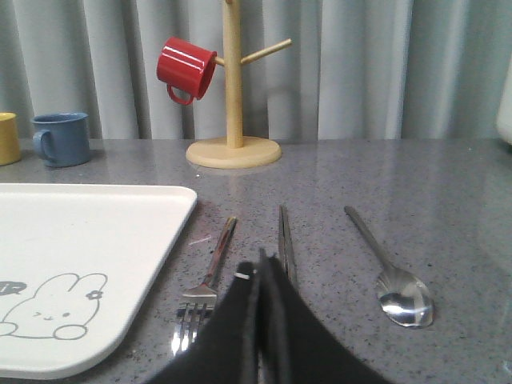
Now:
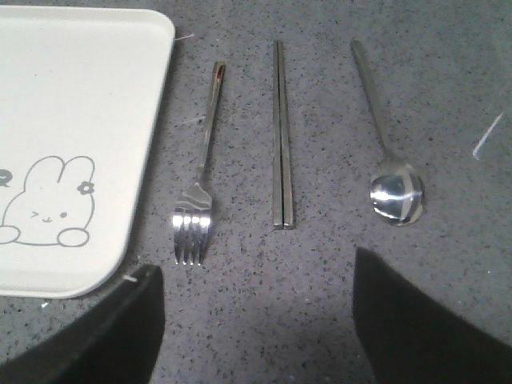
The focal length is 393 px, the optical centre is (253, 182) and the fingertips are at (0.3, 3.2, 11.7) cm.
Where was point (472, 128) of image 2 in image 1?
[467, 258]
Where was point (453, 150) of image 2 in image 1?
[454, 273]
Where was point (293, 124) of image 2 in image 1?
[297, 254]
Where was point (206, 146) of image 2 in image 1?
[215, 261]
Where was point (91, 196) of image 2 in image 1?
[98, 301]
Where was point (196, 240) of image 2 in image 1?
[198, 330]
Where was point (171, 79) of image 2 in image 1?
[189, 227]
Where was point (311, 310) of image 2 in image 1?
out of view
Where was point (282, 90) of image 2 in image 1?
[287, 233]
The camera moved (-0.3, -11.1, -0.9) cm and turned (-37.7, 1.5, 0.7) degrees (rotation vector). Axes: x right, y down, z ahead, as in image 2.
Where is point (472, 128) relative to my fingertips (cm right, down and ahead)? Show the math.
Match in image 1: (467, 258)
Lens distortion: small
Without the rotation = (467, 258) rotated by (37.7, -1.5, -0.7) degrees = (474, -18)
Parallax in y = -18 − 128 = -146 px
Pixels from centre = -18 − 182 = -200 px
Depth = (focal length × move down − pixels from centre × move ahead) / parallax = (393 × (-11.1) − (-200) × (-0.9)) / (-146) = (-4362.3 − 180) / (-146) = -4542.3 / (-146) = 31.1 cm
Right of the camera ≈ 17.1 cm
Down from the camera ≈ -4.2 cm
Offset = (right, down, depth) − fingertips = (17.1, -4.2, 31.1) − (0.3, 3.2, 11.7) = (16.8, -7.4, 19.4) cm
Would closing now pinch that exact spot? no
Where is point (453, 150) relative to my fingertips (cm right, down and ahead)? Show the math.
Match in image 1: (454, 273)
Lens distortion: small
Without the rotation = (454, 273) rotated by (37.7, -1.5, -0.7) degrees = (455, -1)
Parallax in y = -1 − 150 = -151 px
Pixels from centre = -1 − 182 = -183 px
Depth = (focal length × move down − pixels from centre × move ahead) / parallax = (393 × (-11.1) − (-183) × (-0.9)) / (-151) = (-4362.3 − 164.7) / (-151) = -4527 / (-151) = 30.0 cm
Right of the camera ≈ 15.1 cm
Down from the camera ≈ -2.4 cm
Offset = (right, down, depth) − fingertips = (15.1, -2.4, 30.0) − (0.3, 3.2, 11.7) = (14.8, -5.6, 18.3) cm
Would closing now pinch that exact spot? no
